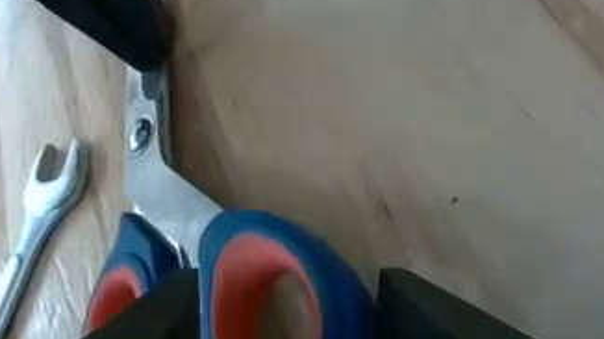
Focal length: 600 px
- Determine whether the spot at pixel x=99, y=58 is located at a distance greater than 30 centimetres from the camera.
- nope
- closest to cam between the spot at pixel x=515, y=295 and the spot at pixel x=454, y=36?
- the spot at pixel x=515, y=295
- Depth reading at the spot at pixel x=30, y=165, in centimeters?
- approx. 20.5 centimetres
